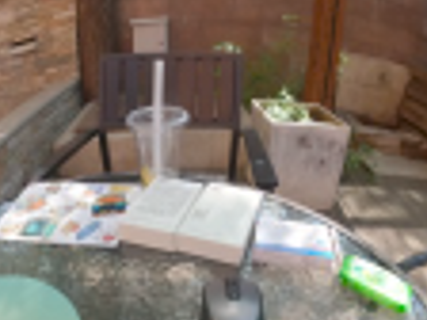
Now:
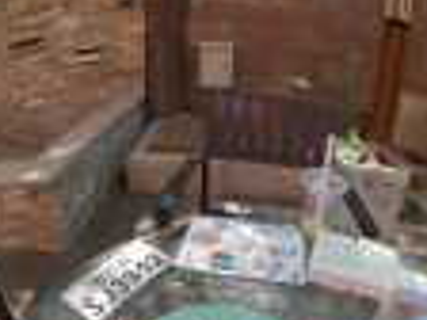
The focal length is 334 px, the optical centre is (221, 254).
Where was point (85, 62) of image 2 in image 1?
[20, 54]
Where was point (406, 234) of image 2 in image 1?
[354, 196]
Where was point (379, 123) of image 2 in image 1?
[316, 82]
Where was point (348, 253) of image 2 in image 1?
[183, 201]
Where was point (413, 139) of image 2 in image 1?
[364, 101]
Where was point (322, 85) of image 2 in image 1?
[260, 51]
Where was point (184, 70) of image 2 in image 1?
[118, 50]
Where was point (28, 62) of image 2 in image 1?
out of view
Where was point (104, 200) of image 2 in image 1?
hidden
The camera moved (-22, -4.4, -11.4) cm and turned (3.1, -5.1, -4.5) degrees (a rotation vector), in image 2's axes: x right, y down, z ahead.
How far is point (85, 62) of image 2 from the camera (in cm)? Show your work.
In image 1: (20, 54)
Lens distortion: too large to triangulate
Depth by eye ~ 265.3 cm
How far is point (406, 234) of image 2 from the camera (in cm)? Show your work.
In image 1: (354, 196)
Lens distortion: too large to triangulate
Depth by eye ~ 205.4 cm
